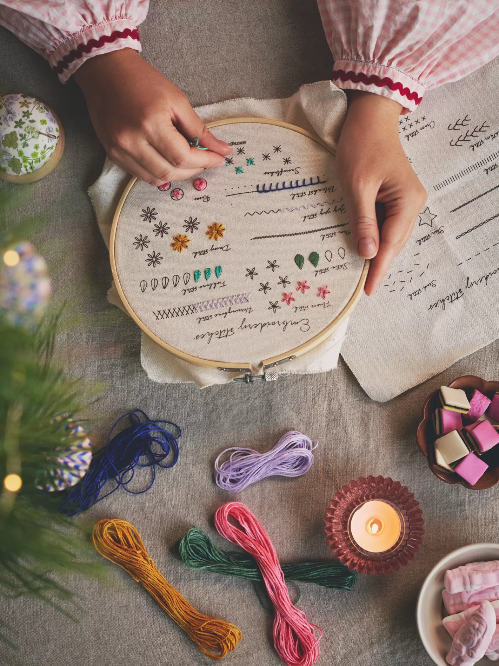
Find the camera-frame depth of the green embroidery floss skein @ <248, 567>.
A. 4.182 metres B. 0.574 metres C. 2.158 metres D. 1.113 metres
B
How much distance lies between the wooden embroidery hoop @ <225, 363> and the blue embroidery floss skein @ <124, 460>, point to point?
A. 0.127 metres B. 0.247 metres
A
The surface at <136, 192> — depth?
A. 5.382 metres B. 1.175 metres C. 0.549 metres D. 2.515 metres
C
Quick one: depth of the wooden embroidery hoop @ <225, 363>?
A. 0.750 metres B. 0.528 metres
B
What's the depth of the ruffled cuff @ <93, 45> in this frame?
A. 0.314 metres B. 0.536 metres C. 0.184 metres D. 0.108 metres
B
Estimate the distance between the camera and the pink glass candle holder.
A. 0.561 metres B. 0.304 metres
A
